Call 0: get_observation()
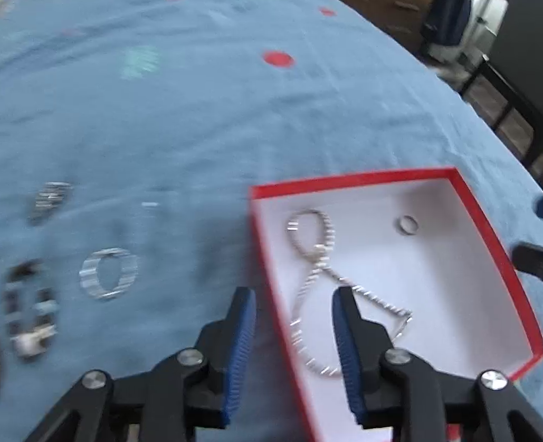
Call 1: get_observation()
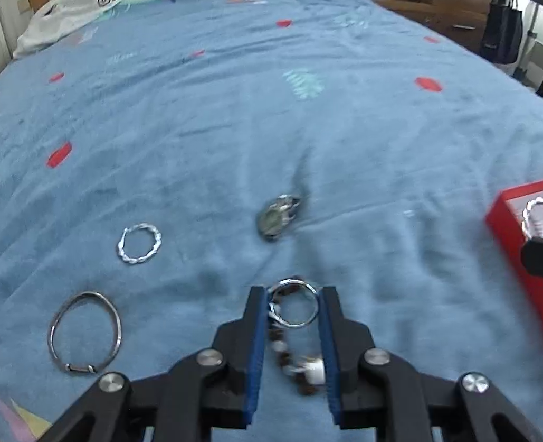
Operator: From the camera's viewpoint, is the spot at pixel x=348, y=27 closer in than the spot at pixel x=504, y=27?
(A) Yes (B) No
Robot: A
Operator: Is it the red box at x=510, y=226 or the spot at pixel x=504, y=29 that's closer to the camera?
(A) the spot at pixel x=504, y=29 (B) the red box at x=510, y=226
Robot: B
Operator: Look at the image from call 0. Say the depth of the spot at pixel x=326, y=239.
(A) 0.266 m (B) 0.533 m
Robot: A
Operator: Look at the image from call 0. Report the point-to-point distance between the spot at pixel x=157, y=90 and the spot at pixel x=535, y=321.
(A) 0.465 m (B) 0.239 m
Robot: A
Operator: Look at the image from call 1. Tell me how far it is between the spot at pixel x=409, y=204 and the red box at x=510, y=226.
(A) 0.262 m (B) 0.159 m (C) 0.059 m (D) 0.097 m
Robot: D
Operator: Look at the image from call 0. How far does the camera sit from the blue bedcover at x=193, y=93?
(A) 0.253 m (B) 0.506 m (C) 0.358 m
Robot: C
